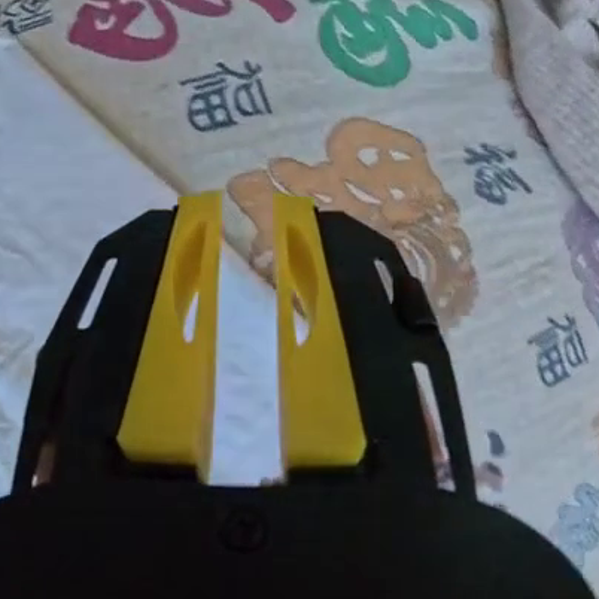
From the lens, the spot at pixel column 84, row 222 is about 10 inches away.
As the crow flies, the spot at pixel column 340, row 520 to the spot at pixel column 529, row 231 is 12 inches.
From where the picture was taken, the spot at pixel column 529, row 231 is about 11 inches away.
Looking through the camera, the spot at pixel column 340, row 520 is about 2 inches away.
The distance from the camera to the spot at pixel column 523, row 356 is 11 inches.
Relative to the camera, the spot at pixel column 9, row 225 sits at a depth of 9 inches.
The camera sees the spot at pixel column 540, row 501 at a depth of 10 inches.
